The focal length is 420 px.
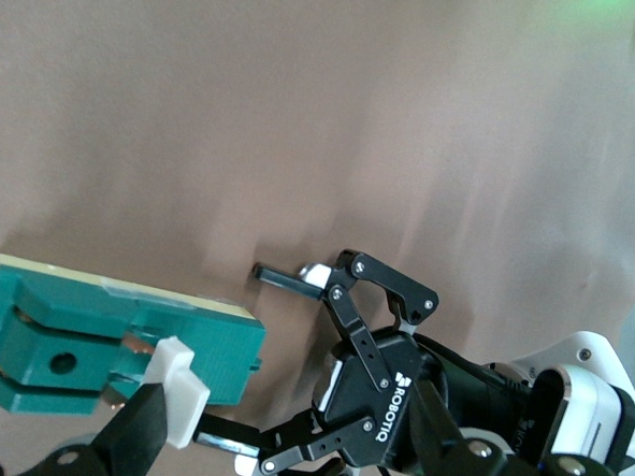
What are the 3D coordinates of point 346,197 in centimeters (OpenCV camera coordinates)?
(1.8, -2.6, 26.1)

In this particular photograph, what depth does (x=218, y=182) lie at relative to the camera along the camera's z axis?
21.4 centimetres

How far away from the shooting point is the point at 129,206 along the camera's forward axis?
193mm

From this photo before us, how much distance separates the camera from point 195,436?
0.213 meters

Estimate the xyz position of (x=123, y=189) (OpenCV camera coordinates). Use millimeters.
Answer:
(-89, -22, 190)

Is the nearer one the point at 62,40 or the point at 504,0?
the point at 62,40

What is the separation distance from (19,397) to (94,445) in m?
0.051

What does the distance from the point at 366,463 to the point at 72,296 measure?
0.593ft

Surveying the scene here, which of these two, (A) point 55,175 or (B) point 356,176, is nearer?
(A) point 55,175

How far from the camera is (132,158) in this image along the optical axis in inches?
7.45

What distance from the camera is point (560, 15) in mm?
339

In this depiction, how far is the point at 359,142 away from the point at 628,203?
0.409 m

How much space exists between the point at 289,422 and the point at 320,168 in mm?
152

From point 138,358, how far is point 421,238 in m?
0.208

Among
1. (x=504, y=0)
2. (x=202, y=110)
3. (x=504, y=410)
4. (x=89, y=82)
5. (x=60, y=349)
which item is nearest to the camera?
(x=60, y=349)

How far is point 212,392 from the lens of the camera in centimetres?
20.4

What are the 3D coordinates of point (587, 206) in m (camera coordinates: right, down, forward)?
(0.283, -0.033, 0.434)

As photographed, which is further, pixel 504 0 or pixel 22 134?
pixel 504 0

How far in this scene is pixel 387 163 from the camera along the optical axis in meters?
0.272

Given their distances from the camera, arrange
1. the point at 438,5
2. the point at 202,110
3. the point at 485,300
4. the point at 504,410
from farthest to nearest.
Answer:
the point at 485,300 > the point at 438,5 > the point at 504,410 > the point at 202,110

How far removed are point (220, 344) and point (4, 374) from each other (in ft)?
0.276

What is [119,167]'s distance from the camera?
187 millimetres

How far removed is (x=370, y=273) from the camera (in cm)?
23.3
